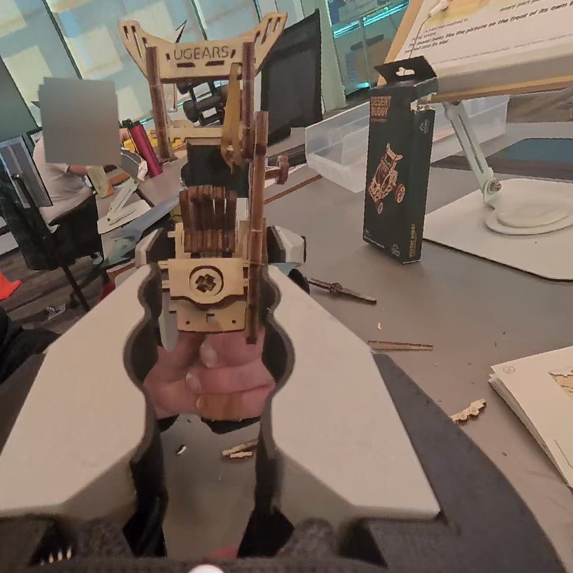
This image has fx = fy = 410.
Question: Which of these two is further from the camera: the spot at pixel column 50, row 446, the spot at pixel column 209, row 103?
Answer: the spot at pixel column 209, row 103

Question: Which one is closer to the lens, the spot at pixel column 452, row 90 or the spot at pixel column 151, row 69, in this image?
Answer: the spot at pixel column 151, row 69

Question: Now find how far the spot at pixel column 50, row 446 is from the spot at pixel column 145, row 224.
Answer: 87.0 cm

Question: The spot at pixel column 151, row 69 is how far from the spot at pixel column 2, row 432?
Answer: 12.2 cm

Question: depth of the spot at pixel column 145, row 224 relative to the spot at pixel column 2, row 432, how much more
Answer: 80.8 cm

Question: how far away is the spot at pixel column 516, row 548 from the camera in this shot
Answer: 6.3 cm

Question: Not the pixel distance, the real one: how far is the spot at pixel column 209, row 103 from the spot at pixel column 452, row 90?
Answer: 96.9 cm

